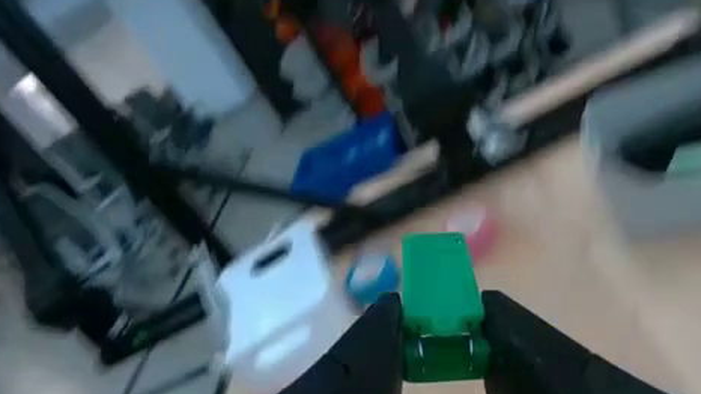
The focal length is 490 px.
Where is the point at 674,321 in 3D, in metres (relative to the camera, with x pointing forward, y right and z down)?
(0.327, 0.235, 0.090)

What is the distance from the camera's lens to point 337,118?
293.3 centimetres

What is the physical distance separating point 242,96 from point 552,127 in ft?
15.777

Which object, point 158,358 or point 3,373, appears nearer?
point 158,358

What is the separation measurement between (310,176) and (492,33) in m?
1.098

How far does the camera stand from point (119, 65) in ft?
16.474

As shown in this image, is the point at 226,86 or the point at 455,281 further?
the point at 226,86

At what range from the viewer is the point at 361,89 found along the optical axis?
8.974ft

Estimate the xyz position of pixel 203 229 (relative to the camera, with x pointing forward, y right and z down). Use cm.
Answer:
(66.7, -19.4, 4.4)

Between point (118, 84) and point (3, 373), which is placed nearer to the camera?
point (3, 373)

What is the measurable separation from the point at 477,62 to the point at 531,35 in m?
0.256

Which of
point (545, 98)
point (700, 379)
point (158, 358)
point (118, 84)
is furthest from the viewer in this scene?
point (118, 84)

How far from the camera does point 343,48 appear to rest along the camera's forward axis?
2.650 metres

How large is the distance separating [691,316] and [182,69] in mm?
5218

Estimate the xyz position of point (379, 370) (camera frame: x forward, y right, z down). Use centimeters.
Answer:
(6.7, 0.4, 2.4)

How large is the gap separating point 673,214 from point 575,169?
0.551 feet

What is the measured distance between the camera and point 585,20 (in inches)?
128.16

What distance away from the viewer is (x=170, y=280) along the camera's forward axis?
339.0 cm

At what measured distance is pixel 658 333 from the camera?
12.87 inches

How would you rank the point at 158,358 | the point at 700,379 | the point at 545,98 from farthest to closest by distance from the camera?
1. the point at 158,358
2. the point at 545,98
3. the point at 700,379

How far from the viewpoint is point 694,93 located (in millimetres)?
433

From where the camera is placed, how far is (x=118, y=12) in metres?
4.814

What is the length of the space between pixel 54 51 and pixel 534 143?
56.8 cm
